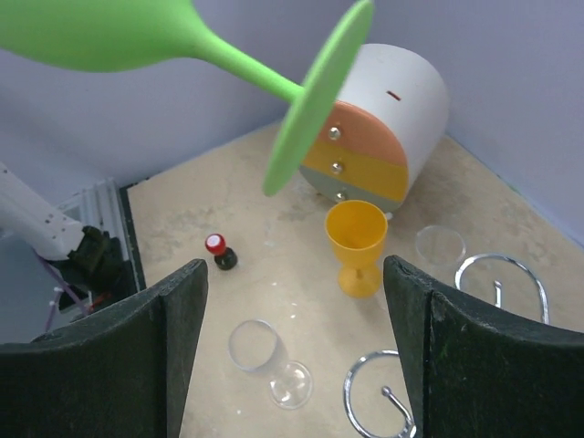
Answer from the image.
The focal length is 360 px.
(1) Range to the spot at (78, 350)?
A. 6.2 centimetres
B. 1.6 centimetres
C. 3.1 centimetres
Solution: A.
(2) Can you estimate how far the spot at (484, 175) is from the spot at (257, 125)?
A. 166.1 centimetres
B. 96.3 centimetres
C. 55.8 centimetres
D. 32.4 centimetres
Solution: C.
(3) Along the viewing direction, how far away is the spot at (557, 222)?
A. 31.0 centimetres
B. 61.7 centimetres
Solution: B.
(4) What's the camera's distance to the spot at (484, 175)?
A. 316.5 centimetres
B. 116.3 centimetres
C. 191.9 centimetres
D. 70.5 centimetres
Solution: D.
(5) How far off is the spot at (456, 159) from whoever took this picture?
A. 74.0 centimetres
B. 40.9 centimetres
Solution: A.
